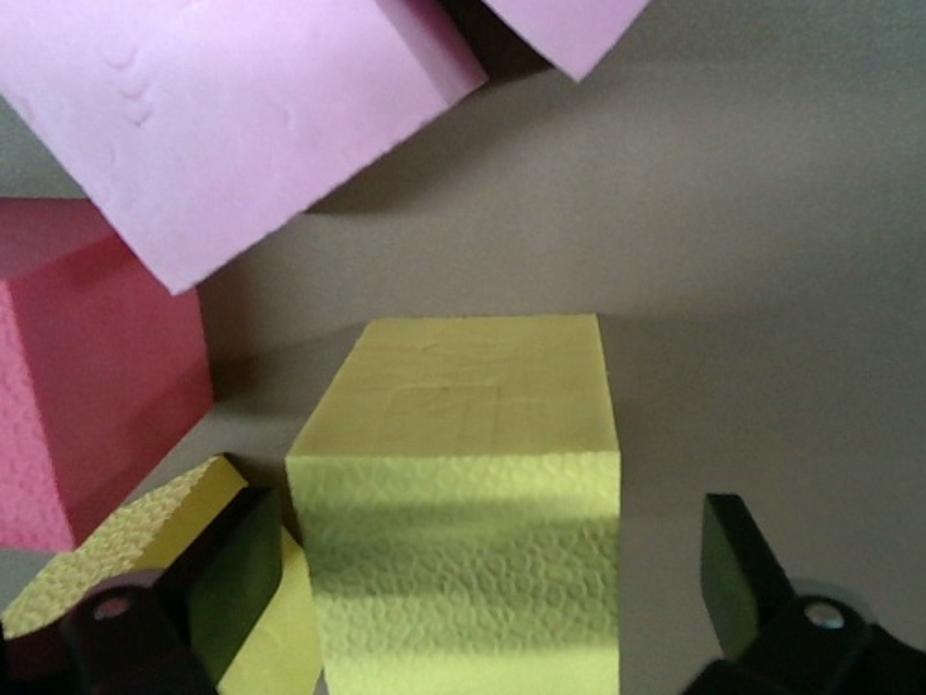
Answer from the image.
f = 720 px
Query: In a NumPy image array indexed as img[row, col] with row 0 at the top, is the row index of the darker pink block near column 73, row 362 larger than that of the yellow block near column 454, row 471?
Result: no
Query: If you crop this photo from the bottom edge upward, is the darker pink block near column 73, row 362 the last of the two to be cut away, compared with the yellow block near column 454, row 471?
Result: yes
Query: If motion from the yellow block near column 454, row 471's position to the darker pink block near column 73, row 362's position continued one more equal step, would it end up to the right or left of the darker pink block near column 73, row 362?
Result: left
